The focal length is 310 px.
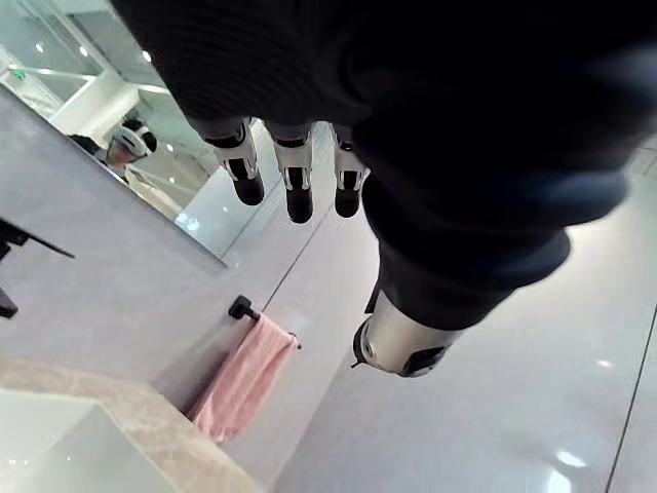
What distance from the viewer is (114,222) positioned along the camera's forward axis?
0.481 metres

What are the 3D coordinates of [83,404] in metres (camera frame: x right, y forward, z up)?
(-0.339, 0.419, -0.198)

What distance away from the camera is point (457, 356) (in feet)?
4.517

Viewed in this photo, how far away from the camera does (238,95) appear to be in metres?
0.072

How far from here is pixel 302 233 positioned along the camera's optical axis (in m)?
0.911

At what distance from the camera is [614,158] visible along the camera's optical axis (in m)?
0.043

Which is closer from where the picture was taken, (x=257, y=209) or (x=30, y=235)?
(x=30, y=235)

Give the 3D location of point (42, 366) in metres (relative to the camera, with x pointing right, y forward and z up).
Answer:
(-0.427, 0.451, -0.157)

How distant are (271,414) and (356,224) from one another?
2.469 feet

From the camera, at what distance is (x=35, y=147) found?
37.4 centimetres

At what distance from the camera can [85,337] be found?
1.620ft

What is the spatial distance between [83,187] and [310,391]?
1.133 meters

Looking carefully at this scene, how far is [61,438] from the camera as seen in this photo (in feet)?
1.296

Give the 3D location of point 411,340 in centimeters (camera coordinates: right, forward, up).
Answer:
(2.9, 11.4, -3.0)

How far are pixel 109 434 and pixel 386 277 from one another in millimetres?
485

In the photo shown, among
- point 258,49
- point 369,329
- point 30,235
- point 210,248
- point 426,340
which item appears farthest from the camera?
point 210,248

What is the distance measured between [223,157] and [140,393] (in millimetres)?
589

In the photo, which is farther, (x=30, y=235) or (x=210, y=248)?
(x=210, y=248)

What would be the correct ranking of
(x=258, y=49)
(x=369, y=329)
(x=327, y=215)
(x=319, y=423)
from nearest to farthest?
(x=258, y=49) → (x=369, y=329) → (x=327, y=215) → (x=319, y=423)

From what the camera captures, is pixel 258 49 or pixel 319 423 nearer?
pixel 258 49

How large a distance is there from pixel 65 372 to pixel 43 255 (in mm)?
194

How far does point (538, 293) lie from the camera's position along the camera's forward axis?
55.14 inches

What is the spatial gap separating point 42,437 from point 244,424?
55.1cm
